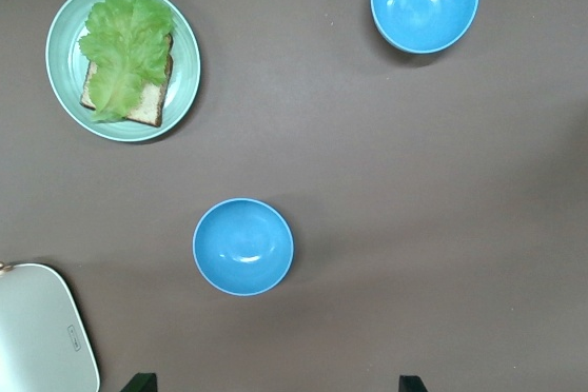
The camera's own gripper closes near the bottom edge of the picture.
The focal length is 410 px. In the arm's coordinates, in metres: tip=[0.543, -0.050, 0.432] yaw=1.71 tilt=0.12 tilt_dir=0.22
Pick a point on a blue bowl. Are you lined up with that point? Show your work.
Blue bowl: pixel (242, 241)
Spot straight below the gripper: (295, 211)
Error right in the picture ≈ -0.078 m
Error up in the picture ≈ -0.042 m
Picture right, in the arm's axes = (cos(yaw), sin(yaw)) = (cos(1.71), sin(1.71)) = (-0.139, 0.990)
Picture up, in the arm's axes = (-sin(yaw), cos(yaw)) = (-0.990, -0.139)
Move = error right * picture right + error up * picture up = -0.078 * (-0.139, 0.990) + (-0.042) * (-0.990, -0.139) = (0.052, -0.071) m
Target = tip + move = (0.543, -0.050) + (0.052, -0.071) = (0.595, -0.121) m
Length of the move = sqrt(0.052^2 + (-0.071)^2) = 0.088 m
Lined up (within 0.02 m)? 0.088 >= 0.02, so no
